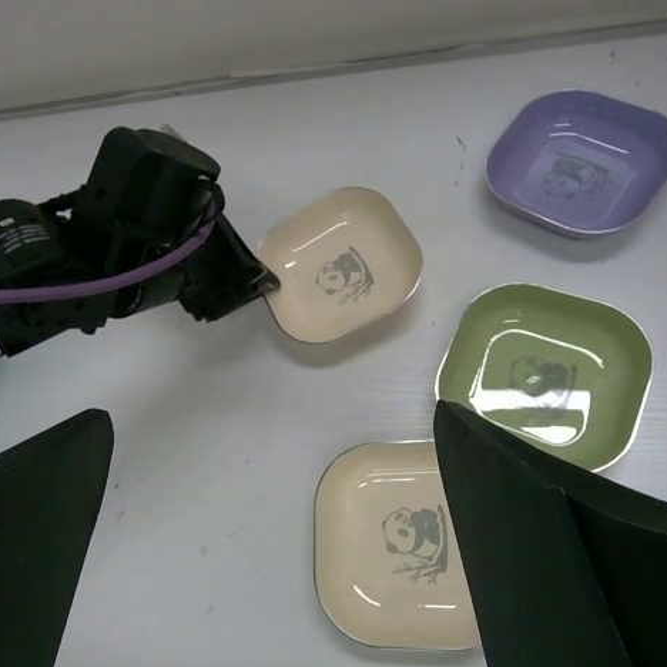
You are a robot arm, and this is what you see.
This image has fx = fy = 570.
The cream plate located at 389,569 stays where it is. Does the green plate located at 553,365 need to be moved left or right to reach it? left
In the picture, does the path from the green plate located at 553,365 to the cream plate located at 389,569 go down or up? down
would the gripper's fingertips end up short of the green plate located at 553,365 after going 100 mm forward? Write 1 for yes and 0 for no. 1
